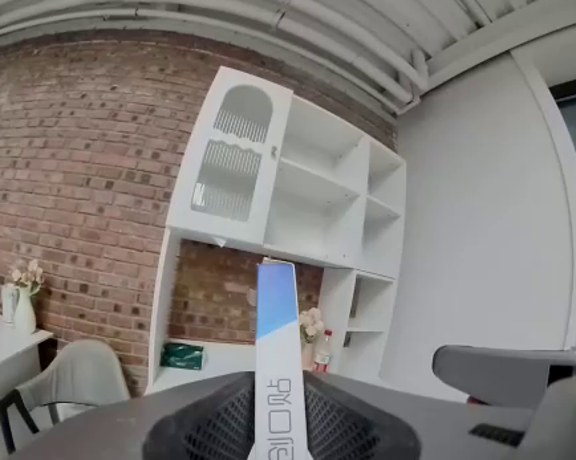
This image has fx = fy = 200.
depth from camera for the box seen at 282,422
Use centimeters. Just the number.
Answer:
6.6
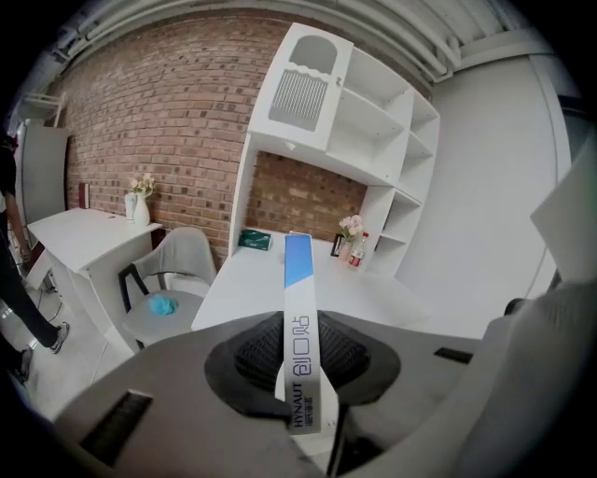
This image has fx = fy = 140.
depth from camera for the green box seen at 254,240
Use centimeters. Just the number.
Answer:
73.9
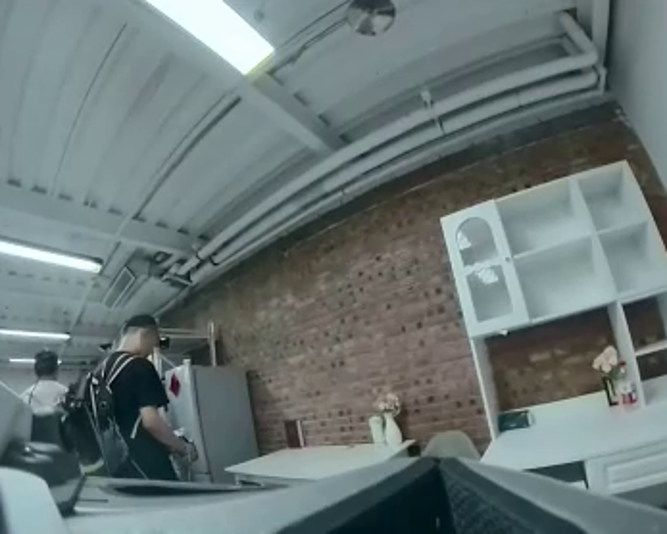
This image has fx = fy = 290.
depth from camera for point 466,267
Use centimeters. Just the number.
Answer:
136.2
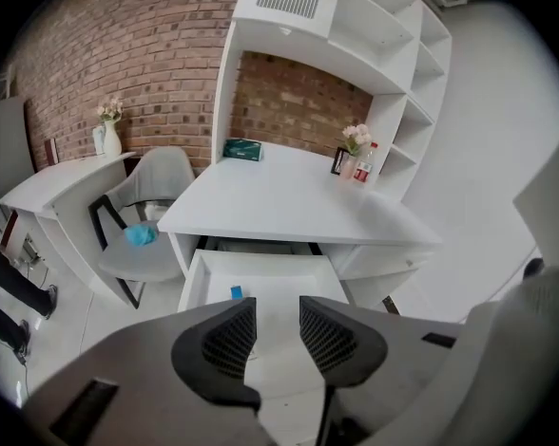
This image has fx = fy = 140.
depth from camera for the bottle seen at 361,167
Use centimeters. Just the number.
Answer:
62.3
